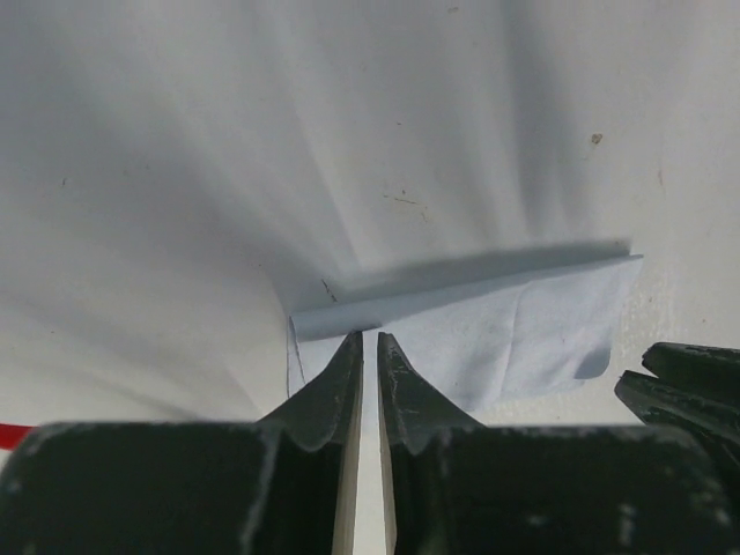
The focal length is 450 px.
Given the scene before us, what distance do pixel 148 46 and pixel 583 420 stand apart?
235 mm

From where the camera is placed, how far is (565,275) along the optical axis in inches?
6.84

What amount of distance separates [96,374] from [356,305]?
0.08m

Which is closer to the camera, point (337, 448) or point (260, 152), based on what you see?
point (337, 448)

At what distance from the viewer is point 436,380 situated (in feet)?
0.62

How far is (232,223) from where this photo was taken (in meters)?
0.13

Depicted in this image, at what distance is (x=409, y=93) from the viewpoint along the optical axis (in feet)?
0.42

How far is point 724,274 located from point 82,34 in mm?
254

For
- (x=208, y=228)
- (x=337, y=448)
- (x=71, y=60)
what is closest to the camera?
(x=337, y=448)

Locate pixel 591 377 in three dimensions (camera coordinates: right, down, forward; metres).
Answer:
(0.102, 0.045, 0.211)

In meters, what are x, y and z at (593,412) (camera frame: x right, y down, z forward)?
(0.110, 0.066, 0.225)

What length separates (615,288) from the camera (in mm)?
186

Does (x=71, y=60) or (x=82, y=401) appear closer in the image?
(x=71, y=60)

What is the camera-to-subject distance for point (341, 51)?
117mm

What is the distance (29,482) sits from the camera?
0.03 meters

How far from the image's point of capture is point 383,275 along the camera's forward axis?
15.2cm

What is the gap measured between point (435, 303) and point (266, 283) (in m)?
0.06

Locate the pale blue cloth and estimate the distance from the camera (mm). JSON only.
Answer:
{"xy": [508, 330], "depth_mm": 185}
